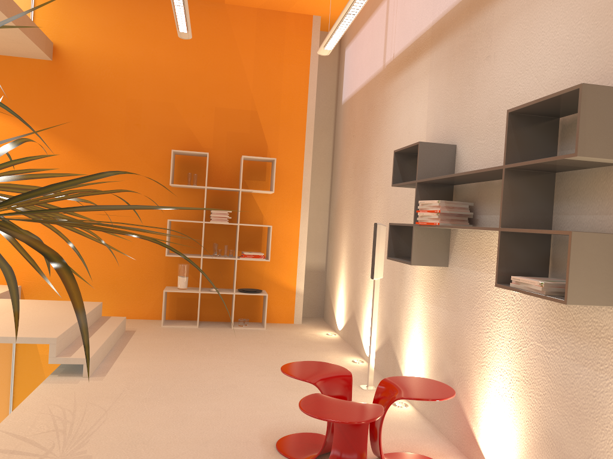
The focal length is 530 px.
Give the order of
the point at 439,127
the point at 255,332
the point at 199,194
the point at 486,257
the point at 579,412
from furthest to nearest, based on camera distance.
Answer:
the point at 199,194
the point at 255,332
the point at 439,127
the point at 486,257
the point at 579,412

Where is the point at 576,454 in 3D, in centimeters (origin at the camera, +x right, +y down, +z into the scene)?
(110, 91, 215)

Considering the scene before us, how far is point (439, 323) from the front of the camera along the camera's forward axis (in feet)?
11.5

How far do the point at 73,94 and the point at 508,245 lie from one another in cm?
545

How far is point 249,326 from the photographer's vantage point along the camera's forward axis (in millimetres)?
6264

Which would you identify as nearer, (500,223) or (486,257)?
(500,223)

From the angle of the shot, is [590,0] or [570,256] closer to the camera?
[570,256]

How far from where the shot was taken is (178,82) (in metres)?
6.33

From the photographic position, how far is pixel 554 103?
213cm

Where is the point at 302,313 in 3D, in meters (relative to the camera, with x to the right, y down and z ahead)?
(-0.05, 1.14, 7.16)

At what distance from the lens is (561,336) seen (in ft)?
7.52

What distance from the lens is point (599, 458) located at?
203 centimetres

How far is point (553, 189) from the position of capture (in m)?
2.39

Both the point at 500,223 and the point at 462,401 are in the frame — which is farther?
the point at 462,401

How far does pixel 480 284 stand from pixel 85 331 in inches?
99.8

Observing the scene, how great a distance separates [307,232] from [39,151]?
325cm

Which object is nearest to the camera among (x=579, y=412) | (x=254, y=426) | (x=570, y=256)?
(x=570, y=256)

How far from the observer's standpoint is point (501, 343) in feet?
9.03

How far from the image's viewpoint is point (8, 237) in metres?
1.79

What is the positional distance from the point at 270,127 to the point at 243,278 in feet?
6.23

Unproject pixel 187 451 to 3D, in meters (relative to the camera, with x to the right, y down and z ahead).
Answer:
(-0.65, 1.21, 2.89)

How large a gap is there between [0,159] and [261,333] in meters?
3.55

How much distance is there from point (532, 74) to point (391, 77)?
7.55 feet
